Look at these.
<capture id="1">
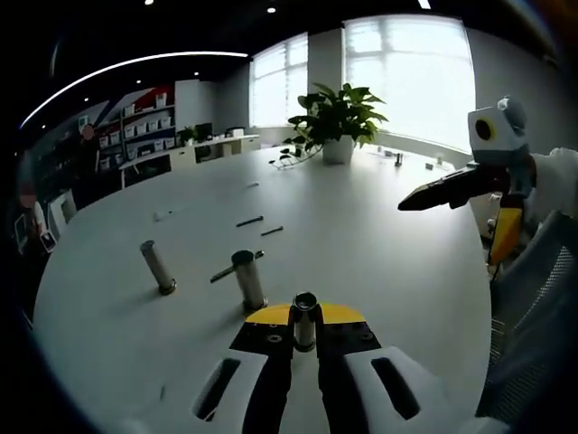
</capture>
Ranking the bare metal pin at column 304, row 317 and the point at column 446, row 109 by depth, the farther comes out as the point at column 446, row 109.
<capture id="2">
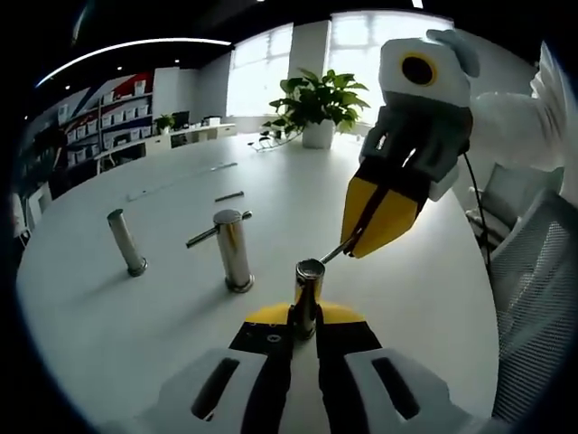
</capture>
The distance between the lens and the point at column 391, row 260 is 7 in.
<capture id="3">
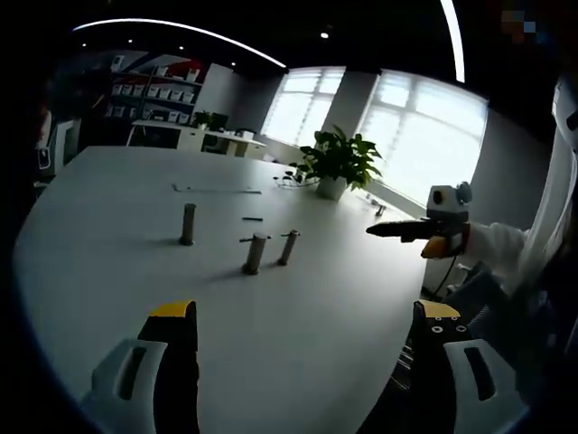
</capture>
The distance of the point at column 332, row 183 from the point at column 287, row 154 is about 118 in.
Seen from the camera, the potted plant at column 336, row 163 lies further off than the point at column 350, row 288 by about 21 in.
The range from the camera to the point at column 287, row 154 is 143 in.
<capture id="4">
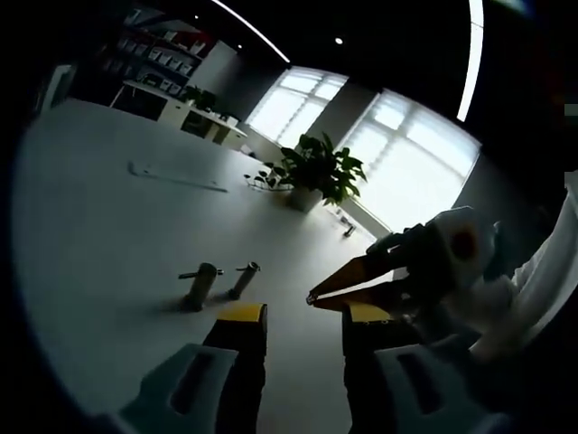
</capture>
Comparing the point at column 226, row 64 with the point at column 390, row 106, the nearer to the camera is the point at column 390, row 106.
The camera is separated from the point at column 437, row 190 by 78 in.
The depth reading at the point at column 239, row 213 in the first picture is 14 in.
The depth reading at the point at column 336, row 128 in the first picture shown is 26 in.
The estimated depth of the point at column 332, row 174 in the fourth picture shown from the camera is 32 in.
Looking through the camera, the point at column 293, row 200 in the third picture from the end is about 12 in away.
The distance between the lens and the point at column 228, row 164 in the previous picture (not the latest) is 34 in.
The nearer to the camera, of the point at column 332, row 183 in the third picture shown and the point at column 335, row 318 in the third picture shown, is the point at column 335, row 318 in the third picture shown.
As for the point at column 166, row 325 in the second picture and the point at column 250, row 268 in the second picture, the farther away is the point at column 250, row 268 in the second picture.
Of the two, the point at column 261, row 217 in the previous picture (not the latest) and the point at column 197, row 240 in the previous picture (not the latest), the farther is the point at column 261, row 217 in the previous picture (not the latest).
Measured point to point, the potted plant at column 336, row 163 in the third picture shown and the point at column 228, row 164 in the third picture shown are 20 in apart.
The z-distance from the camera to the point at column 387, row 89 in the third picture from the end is 5 in.
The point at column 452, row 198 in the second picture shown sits 16 in from the camera.
